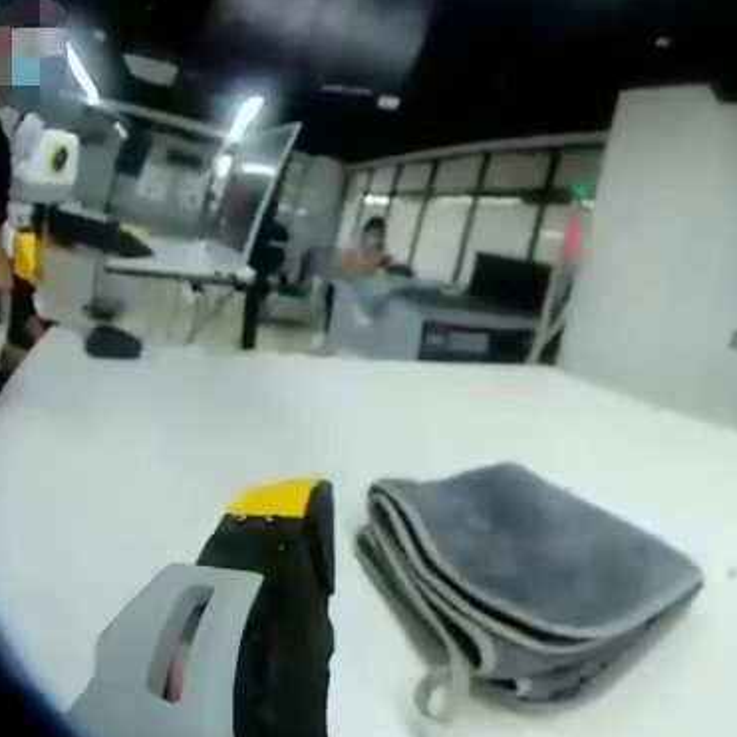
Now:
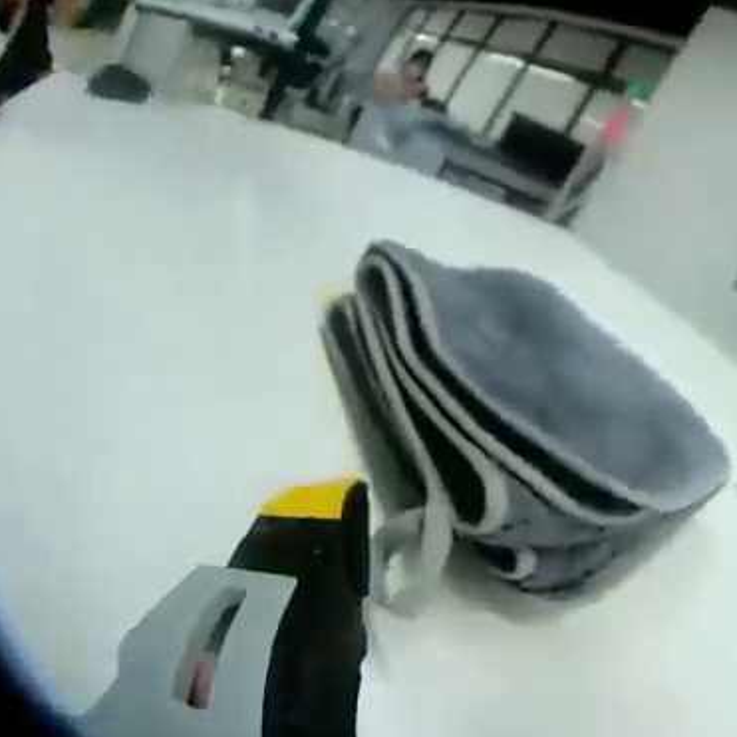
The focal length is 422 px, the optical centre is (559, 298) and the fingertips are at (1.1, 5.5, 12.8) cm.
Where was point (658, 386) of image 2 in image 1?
[623, 530]
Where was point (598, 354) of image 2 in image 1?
[567, 518]
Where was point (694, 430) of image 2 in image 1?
[658, 558]
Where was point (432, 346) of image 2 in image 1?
[432, 558]
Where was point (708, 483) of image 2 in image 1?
[669, 596]
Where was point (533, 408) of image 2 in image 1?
[510, 592]
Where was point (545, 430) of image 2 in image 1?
[519, 601]
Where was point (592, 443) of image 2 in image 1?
[562, 601]
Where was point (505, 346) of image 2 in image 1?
[489, 536]
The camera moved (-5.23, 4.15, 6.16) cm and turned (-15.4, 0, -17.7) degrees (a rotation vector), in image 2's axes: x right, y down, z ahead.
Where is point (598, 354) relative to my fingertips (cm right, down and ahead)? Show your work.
Match in image 1: (567, 518)
Lens distortion: too large to triangulate
Depth by eye ≈ 22.1 cm
Right of the camera = (x - centre x) * depth / focal length = (598 - 559) * 22.1 / 422 = 2.0 cm
Down from the camera = (y - centre y) * depth / focal length = (354 - 298) * 22.1 / 422 = 2.9 cm
From the fingertips = (right, down, depth) - fingertips = (2.0, 2.9, 22.1) - (1.1, 5.5, 12.8) = (0.9, -2.6, 9.3) cm
Would the fingertips close on that exact spot? no
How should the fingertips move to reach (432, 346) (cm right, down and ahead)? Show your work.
Match in image 1: (432, 558)
Lens distortion: too large to triangulate
Depth by eye ≈ 15.7 cm
Right of the camera ≈ -4.9 cm
Down from the camera ≈ 1.9 cm
From the fingertips = (right, down, depth) - fingertips = (-4.9, 1.9, 15.7) - (1.1, 5.5, 12.8) = (-6.0, -3.6, 2.9) cm
Would the fingertips close on that exact spot? no
